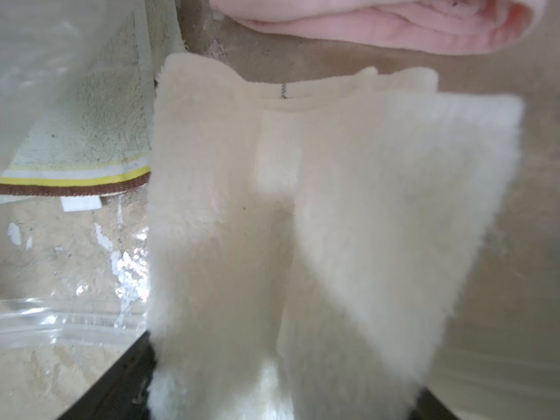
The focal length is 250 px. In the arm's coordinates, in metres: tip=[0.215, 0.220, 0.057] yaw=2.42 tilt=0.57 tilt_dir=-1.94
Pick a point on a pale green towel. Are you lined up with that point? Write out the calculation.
Pale green towel: at (96, 133)
Going straight down, the gripper lands at: (276, 298)
Gap right in the picture ≈ -0.096 m
Gap up in the picture ≈ 0.086 m
Picture right, in the arm's axes = (cos(yaw), sin(yaw)) = (cos(2.42), sin(2.42)) = (-0.751, 0.661)
Picture up, in the arm's axes = (-sin(yaw), cos(yaw)) = (-0.661, -0.751)
Move = gap right × picture right + gap up × picture up = -0.096 × (-0.751, 0.661) + 0.086 × (-0.661, -0.751) = (0.015, -0.128) m
New position = tip + move = (0.215, 0.220) + (0.015, -0.128) = (0.230, 0.092) m
Distance to move = √(0.015² + (-0.128)²) = 0.129 m
Lined up (within 0.02 m)? 0.129 ≥ 0.02, so no
